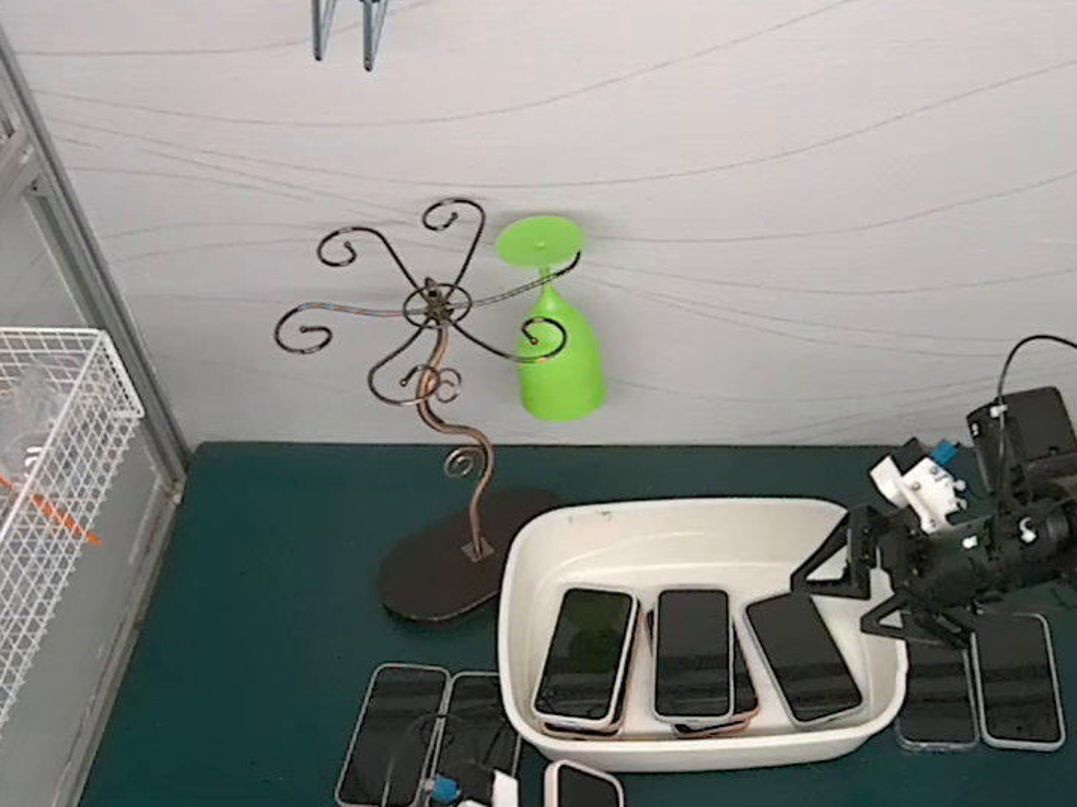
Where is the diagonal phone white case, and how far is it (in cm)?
(1019, 697), 102.3 cm
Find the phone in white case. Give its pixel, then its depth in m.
(924, 720), 1.012 m
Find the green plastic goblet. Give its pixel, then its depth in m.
(562, 368), 1.012 m
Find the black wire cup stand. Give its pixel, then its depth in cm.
(446, 301), 91.6 cm
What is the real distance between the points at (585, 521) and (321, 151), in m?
0.41
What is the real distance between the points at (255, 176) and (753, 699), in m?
0.66
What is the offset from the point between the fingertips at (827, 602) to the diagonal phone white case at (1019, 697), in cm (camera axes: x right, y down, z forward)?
20.0, 9.4, 15.0
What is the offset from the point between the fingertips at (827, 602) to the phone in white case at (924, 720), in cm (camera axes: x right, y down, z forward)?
11.0, 11.3, 13.9
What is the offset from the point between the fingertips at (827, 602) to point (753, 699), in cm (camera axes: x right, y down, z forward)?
-4.7, 9.4, 13.6
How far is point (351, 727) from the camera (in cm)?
100.4
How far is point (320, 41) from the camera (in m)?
0.74
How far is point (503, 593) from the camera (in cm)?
101.6
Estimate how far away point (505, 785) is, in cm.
75.0
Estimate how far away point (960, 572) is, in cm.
77.0
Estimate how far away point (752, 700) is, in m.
1.01
